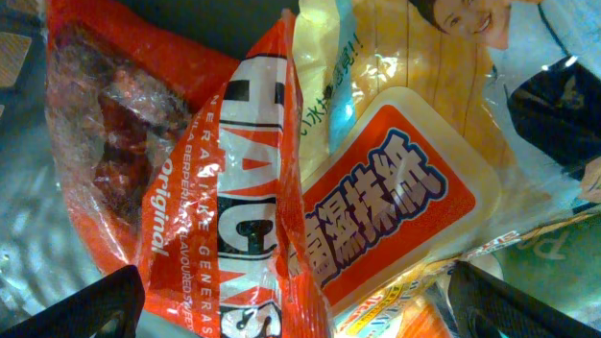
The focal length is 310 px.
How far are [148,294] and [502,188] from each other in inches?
3.99

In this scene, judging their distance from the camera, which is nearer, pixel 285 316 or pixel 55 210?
pixel 285 316

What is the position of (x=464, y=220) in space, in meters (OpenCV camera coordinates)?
(0.044, 0.014, 0.084)

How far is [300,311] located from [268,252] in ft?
0.063

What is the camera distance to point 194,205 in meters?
0.081

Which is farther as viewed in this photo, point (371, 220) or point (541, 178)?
point (371, 220)

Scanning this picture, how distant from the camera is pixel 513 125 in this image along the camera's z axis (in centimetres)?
7.7

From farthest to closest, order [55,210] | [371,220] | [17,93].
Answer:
[55,210]
[17,93]
[371,220]

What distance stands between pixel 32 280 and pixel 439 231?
246mm

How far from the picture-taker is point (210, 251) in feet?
0.269

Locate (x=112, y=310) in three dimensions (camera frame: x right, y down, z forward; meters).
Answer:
(-0.049, 0.037, 0.079)

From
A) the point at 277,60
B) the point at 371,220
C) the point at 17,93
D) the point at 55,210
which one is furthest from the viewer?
the point at 55,210

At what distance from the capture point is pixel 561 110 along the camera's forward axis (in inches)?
2.90

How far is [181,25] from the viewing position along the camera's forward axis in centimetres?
13.1

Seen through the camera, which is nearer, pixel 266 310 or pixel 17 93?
pixel 266 310

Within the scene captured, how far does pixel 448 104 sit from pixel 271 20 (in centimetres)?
7.8

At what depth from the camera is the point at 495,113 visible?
0.078 metres

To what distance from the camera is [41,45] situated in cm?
13.1

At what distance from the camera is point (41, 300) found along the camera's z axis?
0.202 m

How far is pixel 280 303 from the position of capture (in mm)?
84

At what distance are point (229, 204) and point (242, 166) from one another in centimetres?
1.0

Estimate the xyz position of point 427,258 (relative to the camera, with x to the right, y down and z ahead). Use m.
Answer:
(0.036, 0.026, 0.089)
